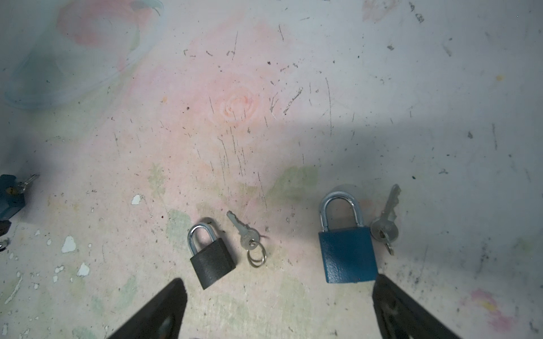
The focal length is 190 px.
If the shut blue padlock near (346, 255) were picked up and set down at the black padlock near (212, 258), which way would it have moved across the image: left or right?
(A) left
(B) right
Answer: A
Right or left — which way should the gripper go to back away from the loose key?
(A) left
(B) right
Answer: B
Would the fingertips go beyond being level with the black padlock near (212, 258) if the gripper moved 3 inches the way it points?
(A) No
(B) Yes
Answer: B
